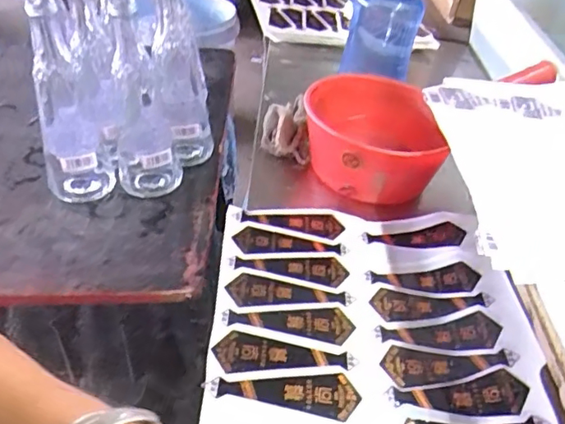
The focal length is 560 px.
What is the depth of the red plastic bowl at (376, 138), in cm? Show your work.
Opposite edges: (308, 142), (447, 143)
Physical size ≈ 15.7 cm
Size in pixels = sqrt((447 - 308)^2 + (143 - 142)^2) = 139 px
Depth = focal length * physical size / size in pixels = 560 * 15.7 / 139 = 63.3 cm
